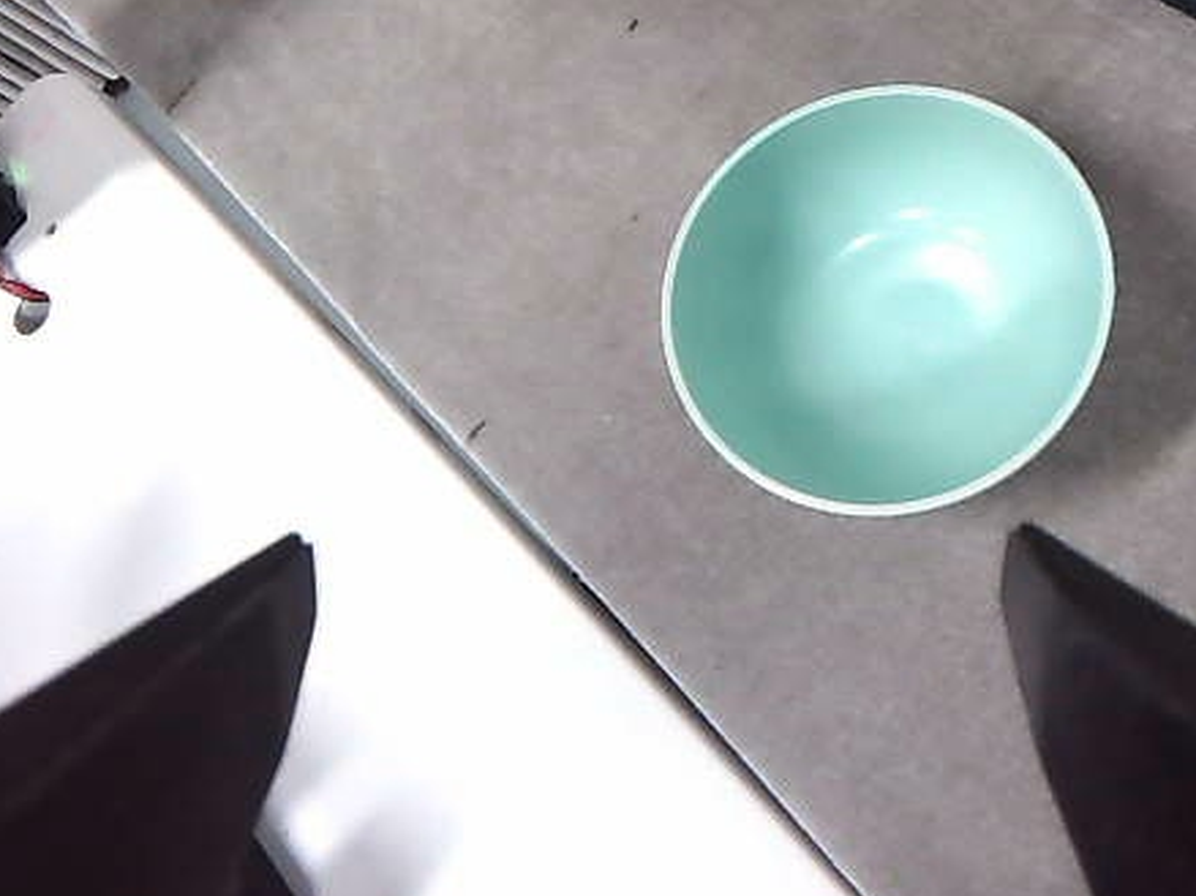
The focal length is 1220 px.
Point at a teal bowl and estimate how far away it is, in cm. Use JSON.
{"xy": [889, 292], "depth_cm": 37.5}
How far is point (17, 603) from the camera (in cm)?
47.5
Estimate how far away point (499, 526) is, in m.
0.408
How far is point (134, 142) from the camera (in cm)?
53.8
